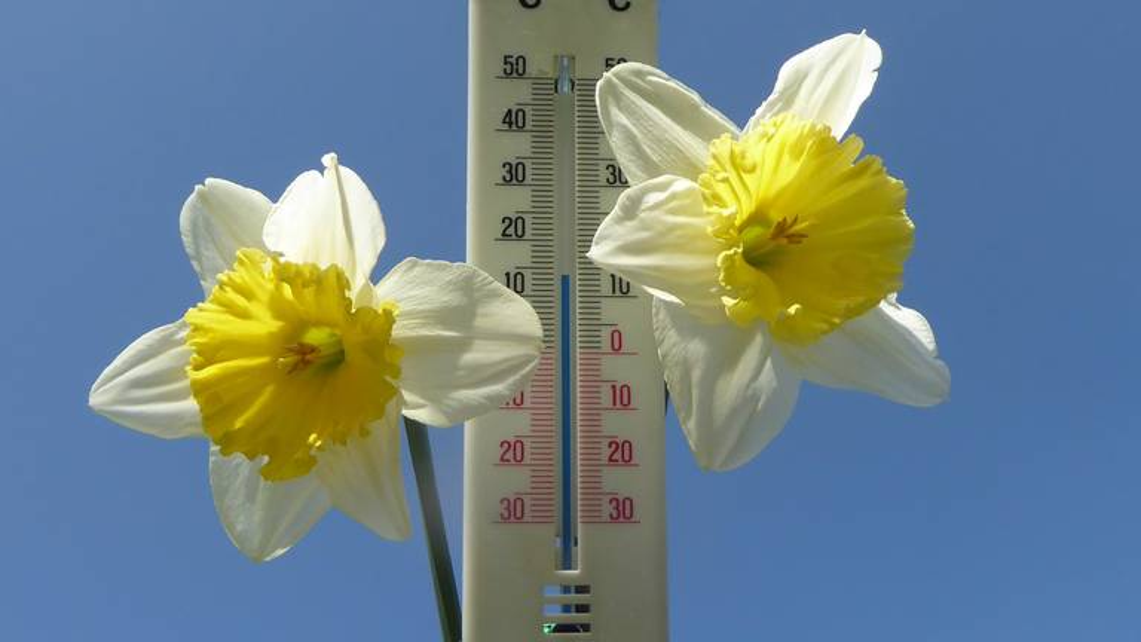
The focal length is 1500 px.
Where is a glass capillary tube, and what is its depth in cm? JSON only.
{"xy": [568, 300], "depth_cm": 36.6}
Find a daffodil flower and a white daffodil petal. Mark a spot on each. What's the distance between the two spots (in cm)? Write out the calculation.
Daffodil flower: at (312, 355), depth ≈ 32.0 cm
White daffodil petal: at (878, 357), depth ≈ 33.1 cm
Gap across the image ≈ 12.3 cm
Depth gap = 33.1 - 32.0 = 1.1 cm
Distance = sqrt(gap across the image^2 + depth gap^2) = sqrt(12.3^2 + 1.1^2) = 12.3 cm
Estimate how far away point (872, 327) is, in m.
0.332
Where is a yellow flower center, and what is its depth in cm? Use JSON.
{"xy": [803, 228], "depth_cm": 32.7}
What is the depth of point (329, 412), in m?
0.313
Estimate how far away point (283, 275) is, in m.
0.312
